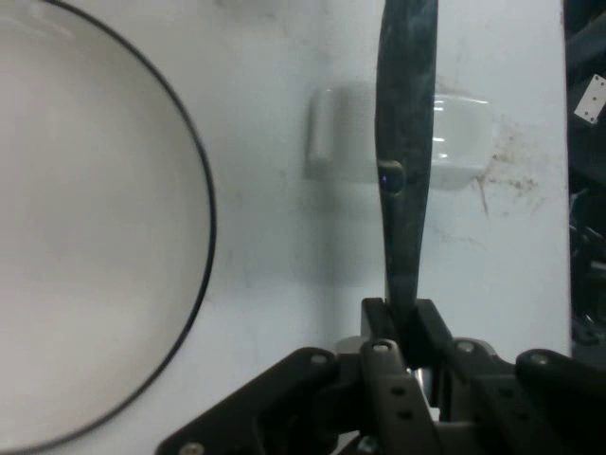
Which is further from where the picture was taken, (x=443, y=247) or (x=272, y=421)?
(x=443, y=247)

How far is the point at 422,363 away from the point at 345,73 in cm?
13.8

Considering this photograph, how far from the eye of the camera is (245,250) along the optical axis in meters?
0.244

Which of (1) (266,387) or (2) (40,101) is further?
(2) (40,101)

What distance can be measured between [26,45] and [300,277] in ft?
0.482

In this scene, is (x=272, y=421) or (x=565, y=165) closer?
(x=272, y=421)

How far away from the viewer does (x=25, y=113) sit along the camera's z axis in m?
0.238

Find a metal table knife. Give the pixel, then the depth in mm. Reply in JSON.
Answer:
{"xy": [404, 161], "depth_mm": 164}

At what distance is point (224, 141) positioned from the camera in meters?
0.245

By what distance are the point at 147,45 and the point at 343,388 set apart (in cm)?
17.7

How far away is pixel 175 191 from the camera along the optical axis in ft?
0.787

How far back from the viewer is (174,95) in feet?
0.762

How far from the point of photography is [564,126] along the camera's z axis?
25.2cm

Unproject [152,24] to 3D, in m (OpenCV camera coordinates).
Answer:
(-0.064, -0.086, 0.244)

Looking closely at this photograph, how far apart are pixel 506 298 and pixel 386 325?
0.365 ft

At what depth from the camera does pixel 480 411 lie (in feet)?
0.365

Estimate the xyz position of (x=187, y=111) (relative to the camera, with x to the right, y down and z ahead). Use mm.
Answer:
(-49, -49, 244)

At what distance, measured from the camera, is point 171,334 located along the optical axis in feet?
0.782
